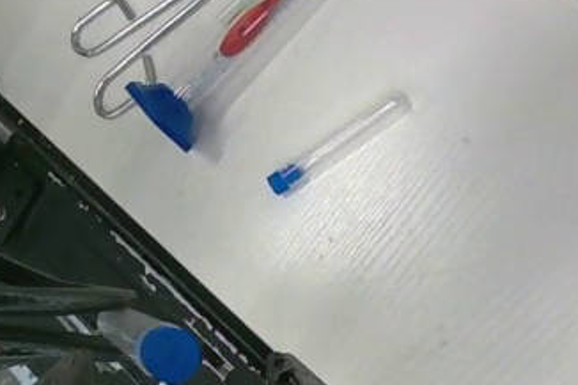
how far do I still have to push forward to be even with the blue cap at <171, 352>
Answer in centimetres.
0.7 cm
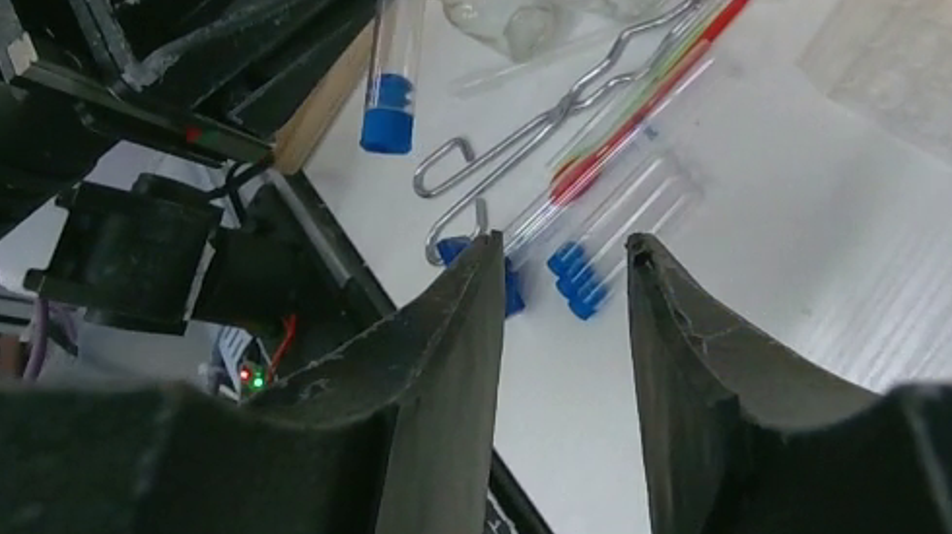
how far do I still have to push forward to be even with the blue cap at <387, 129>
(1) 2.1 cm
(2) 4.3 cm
2
